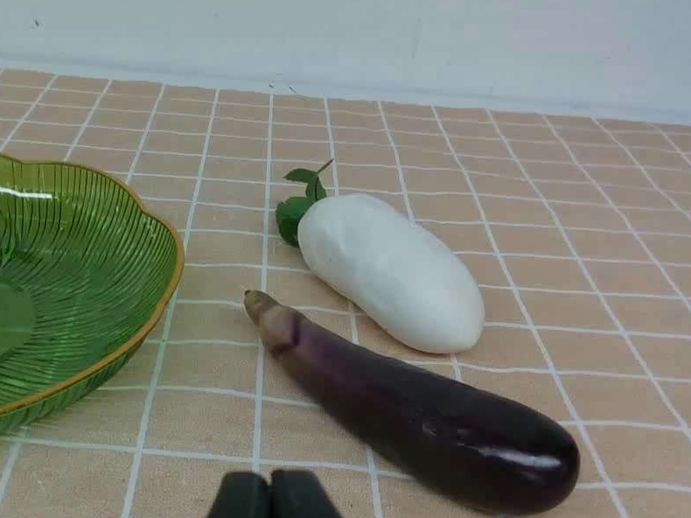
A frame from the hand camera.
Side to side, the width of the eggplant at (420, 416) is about 1.6 inches.
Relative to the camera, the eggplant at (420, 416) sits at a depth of 12.1 inches.
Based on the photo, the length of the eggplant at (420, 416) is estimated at 5.4 inches.
